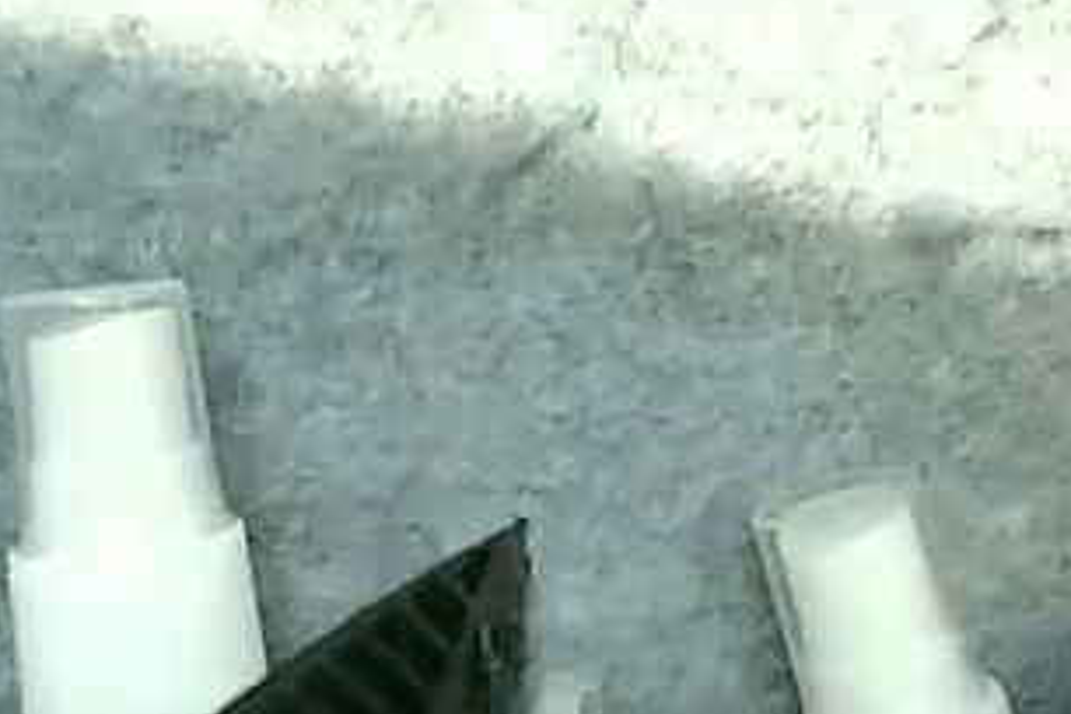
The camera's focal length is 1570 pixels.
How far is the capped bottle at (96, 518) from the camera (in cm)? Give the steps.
Real size ≈ 1.8 cm
Opposite edges: (22, 526), (224, 506)
Size in the image = √((224 - 22)² + (526 - 506)²) = 203 px
Depth = focal length · real size / size in the image = 1570 · 1.8 / 203 = 13.9 cm
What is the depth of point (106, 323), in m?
0.146
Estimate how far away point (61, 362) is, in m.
0.145
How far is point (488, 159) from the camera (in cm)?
16.3
